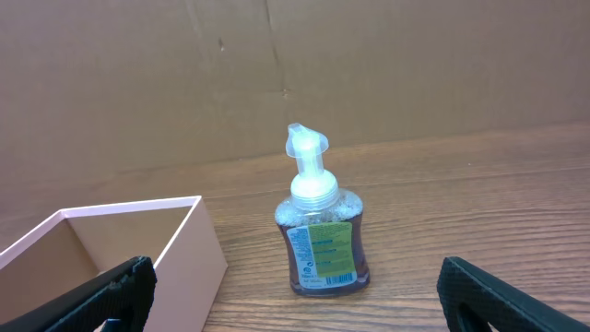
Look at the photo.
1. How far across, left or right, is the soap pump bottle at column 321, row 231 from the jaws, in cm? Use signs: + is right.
2.5
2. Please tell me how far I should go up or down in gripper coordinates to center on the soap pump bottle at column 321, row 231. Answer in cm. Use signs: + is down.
9.2
